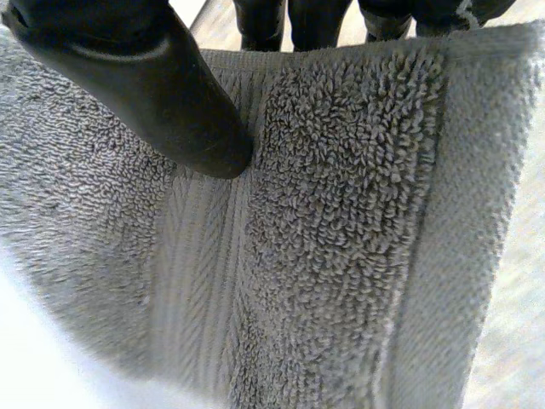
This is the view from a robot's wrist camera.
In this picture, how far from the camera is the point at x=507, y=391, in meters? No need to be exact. 0.50 meters
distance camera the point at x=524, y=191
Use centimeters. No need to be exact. 51 centimeters
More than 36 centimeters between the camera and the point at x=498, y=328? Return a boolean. true
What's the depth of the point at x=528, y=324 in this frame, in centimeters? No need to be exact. 50 centimeters
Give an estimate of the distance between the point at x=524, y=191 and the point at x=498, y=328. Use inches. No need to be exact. 8 inches
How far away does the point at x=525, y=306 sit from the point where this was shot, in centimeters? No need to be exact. 50 centimeters
